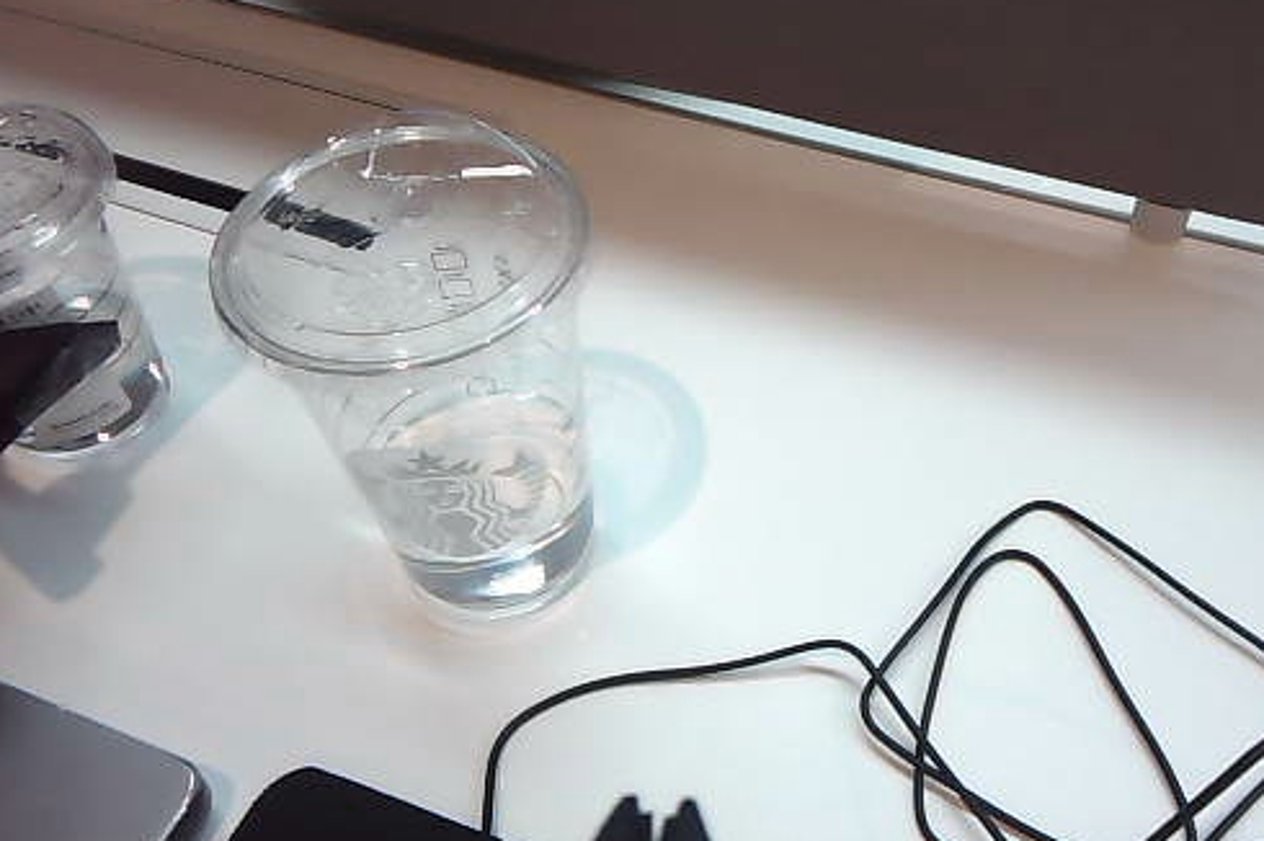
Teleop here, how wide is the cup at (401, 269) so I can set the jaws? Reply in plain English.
Something like 8.4 cm.
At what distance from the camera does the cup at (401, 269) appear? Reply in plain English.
I'd estimate 29.7 cm.
